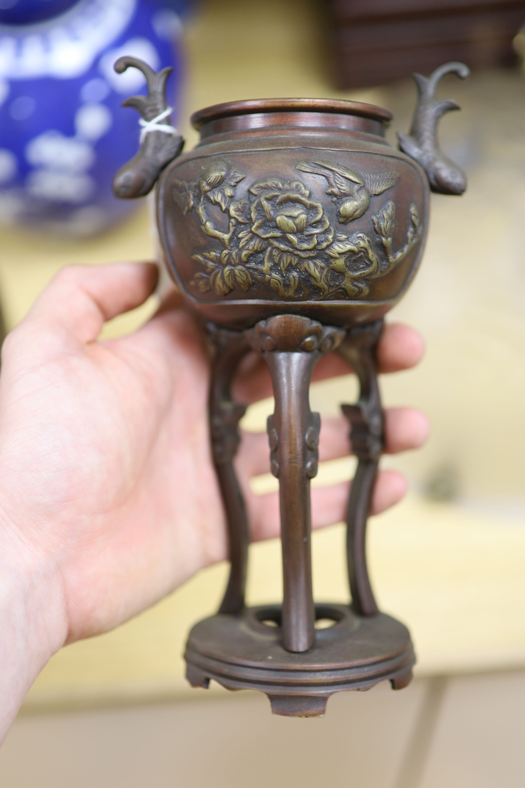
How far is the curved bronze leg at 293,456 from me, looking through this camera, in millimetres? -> 368 mm.
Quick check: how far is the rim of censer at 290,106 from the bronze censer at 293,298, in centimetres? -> 6.0 cm.
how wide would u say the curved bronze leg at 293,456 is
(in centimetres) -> 1.5 cm.
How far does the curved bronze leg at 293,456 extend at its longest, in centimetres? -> 10.9 cm.
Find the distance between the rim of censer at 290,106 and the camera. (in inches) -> 14.0 in.
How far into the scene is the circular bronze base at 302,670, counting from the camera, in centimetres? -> 35.6 cm.
